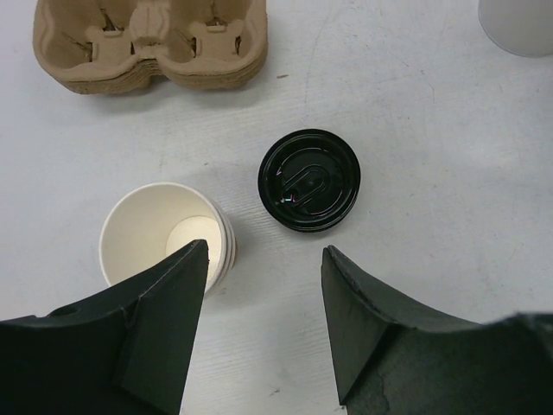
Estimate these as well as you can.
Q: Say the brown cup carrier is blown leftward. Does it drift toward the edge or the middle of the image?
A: the edge
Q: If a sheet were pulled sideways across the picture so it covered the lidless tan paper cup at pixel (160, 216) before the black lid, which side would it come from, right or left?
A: left
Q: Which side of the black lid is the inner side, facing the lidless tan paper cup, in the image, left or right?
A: left
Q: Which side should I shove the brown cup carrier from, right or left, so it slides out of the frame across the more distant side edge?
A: left
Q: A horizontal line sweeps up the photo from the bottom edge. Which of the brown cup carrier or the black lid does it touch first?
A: the black lid
